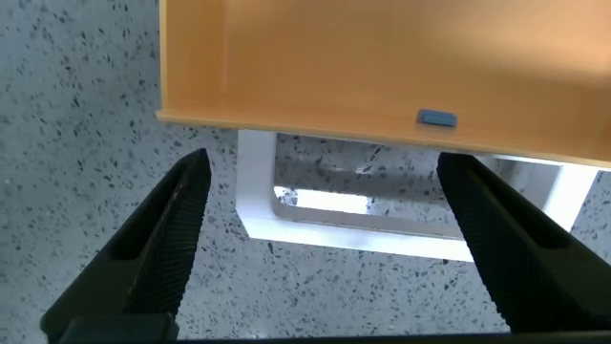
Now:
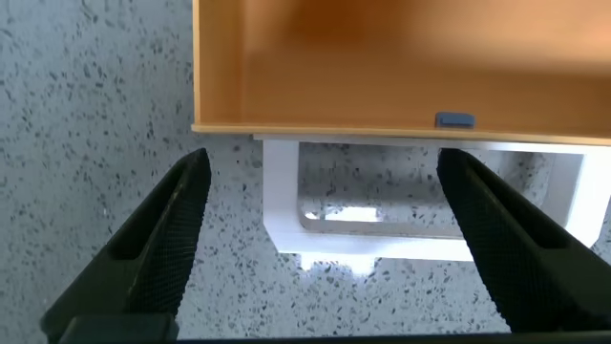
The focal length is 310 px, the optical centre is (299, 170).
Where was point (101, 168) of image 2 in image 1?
[64, 23]
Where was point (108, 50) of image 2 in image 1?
out of view
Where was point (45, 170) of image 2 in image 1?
out of view
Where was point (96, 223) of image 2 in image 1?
[61, 92]
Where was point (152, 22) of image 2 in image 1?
out of view
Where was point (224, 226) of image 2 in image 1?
hidden
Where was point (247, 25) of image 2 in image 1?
out of view
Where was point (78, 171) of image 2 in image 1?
[36, 25]
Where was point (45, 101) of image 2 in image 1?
out of view
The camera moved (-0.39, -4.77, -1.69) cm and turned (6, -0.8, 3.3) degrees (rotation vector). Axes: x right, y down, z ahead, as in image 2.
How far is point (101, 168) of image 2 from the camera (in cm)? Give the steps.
Match in image 1: (64, 23)
Lens distortion: small
With the camera's turn undone = (64, 23) rotated by (-6, 0.8, -3.3) degrees = (73, 75)
Shift in y = 75 − 168 = -93 px
Pixels from centre = 75 − 170 = -95 px
Depth = (focal length × move down − pixels from centre × move ahead) ÷ shift = (310 × (-4.77) − (-95) × (-1.69)) ÷ (-93) = (-1478.7 − 160.55) ÷ (-93) = -1639.25 ÷ (-93) = 17.6 cm
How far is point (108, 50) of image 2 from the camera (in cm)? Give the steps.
Match in image 1: out of view, so can't triangulate
Depth ≈ 16.0 cm
